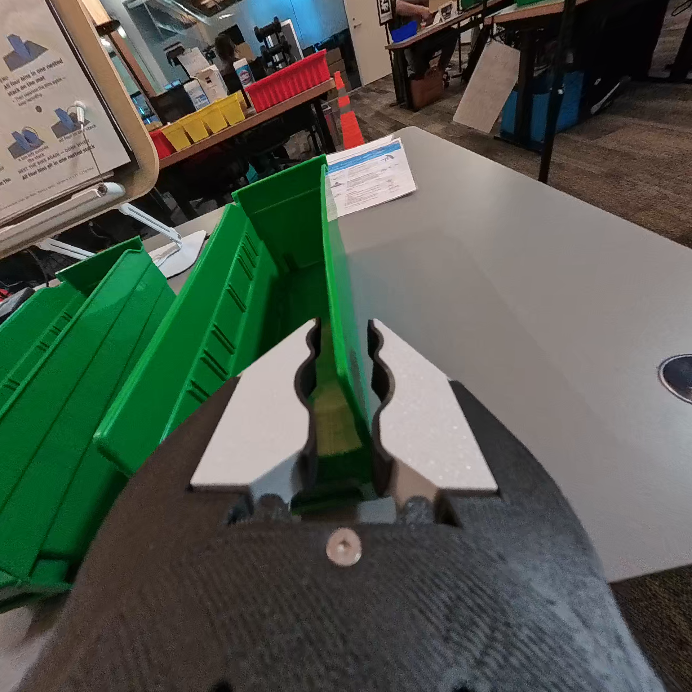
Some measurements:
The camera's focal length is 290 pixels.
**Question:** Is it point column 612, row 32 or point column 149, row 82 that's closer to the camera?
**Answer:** Point column 612, row 32.

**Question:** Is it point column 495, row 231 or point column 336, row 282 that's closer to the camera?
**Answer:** Point column 336, row 282.

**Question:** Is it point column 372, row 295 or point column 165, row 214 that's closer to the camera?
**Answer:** Point column 372, row 295.

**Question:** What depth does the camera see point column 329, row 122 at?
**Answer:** 3.42 m.

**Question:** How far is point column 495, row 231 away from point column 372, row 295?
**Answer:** 0.14 m.

